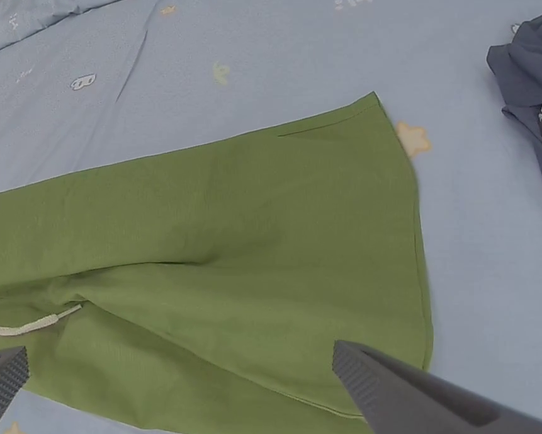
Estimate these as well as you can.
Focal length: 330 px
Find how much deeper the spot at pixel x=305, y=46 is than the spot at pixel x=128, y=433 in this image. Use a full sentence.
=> Along the depth axis, the spot at pixel x=305, y=46 lies beyond the spot at pixel x=128, y=433 by 15.6 cm.
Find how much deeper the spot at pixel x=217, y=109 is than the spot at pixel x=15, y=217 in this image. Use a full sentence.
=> Along the depth axis, the spot at pixel x=217, y=109 lies beyond the spot at pixel x=15, y=217 by 14.2 cm.
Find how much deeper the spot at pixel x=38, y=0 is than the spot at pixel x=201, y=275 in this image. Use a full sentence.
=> Along the depth axis, the spot at pixel x=38, y=0 lies beyond the spot at pixel x=201, y=275 by 35.7 cm.
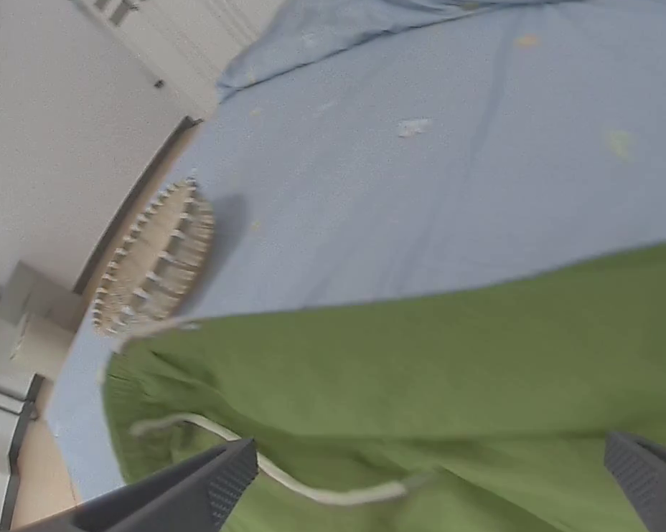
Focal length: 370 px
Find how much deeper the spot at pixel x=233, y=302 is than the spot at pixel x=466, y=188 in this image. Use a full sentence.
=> Along the depth axis, the spot at pixel x=233, y=302 lies beyond the spot at pixel x=466, y=188 by 13.3 cm.
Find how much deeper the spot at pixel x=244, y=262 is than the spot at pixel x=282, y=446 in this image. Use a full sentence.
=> Along the depth axis, the spot at pixel x=244, y=262 lies beyond the spot at pixel x=282, y=446 by 24.3 cm.
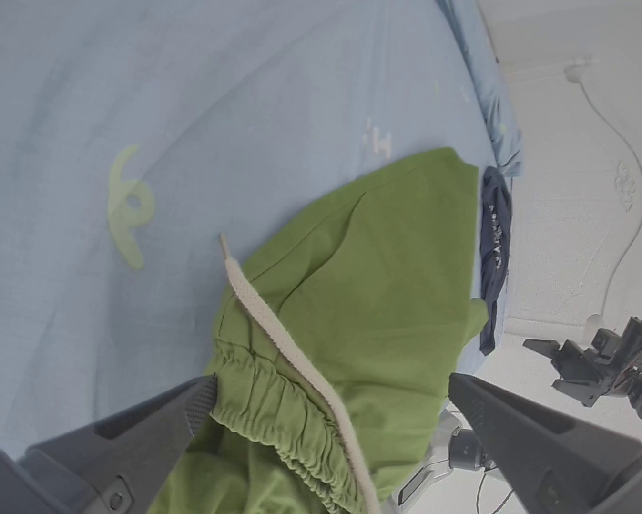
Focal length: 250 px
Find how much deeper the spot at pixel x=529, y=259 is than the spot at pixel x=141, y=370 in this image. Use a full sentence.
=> Along the depth axis, the spot at pixel x=529, y=259 lies beyond the spot at pixel x=141, y=370 by 78.7 cm.
